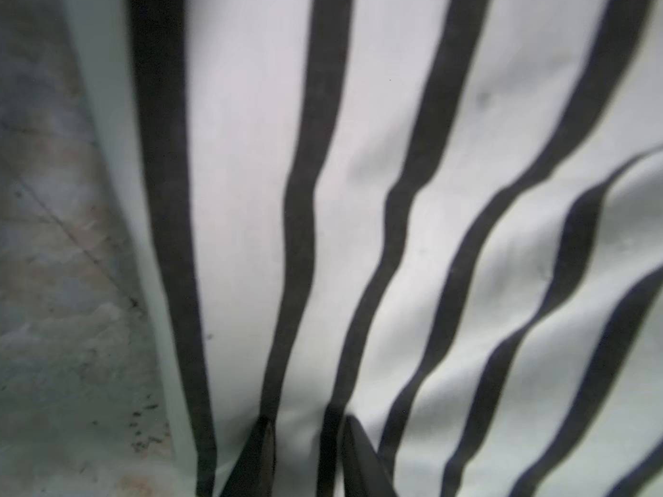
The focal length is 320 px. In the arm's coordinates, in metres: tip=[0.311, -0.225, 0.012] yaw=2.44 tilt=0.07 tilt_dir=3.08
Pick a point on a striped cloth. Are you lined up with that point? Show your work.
Striped cloth: pixel (437, 161)
Where the gripper would land: (299, 432)
Offset right in the image ≈ 0.026 m
Offset up in the image ≈ 0.074 m
Image right, in the arm's axes = (cos(yaw), sin(yaw)) = (cos(2.44), sin(2.44)) = (-0.764, 0.645)
Image up, in the arm's axes = (-sin(yaw), cos(yaw)) = (-0.645, -0.764)
Move = offset right × image right + offset up × image up = 0.026 × (-0.764, 0.645) + 0.074 × (-0.645, -0.764) = (-0.068, -0.040) m
Target = tip + move = (0.311, -0.225) + (-0.068, -0.040) = (0.243, -0.265) m
Length of the move = √((-0.068)² + (-0.040)²) = 0.079 m
Lined up (within 0.02 m)? 0.079 ≥ 0.02, so no
